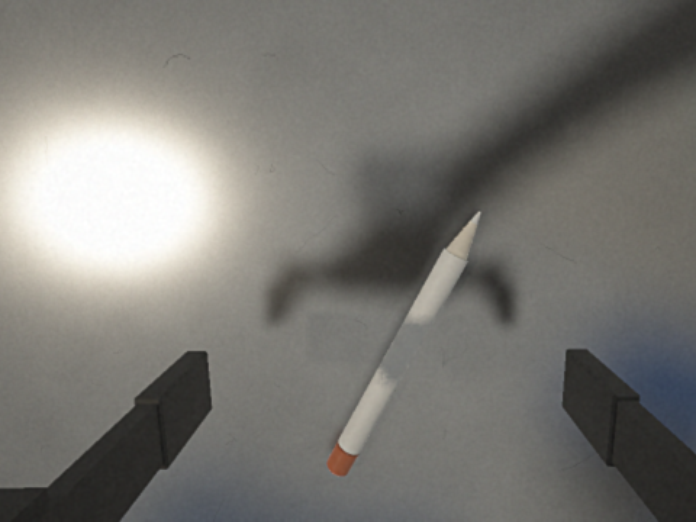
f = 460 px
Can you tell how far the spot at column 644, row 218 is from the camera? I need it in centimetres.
Somewhere near 14.9 centimetres.

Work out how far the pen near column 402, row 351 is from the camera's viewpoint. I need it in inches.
I'd say 6.2 inches.

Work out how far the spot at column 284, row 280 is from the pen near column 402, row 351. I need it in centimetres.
4.9 centimetres

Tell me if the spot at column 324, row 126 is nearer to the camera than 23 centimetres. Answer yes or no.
Yes

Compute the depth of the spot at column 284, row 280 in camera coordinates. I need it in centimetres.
Maybe 16.6 centimetres.

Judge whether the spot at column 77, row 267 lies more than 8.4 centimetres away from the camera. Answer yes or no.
Yes

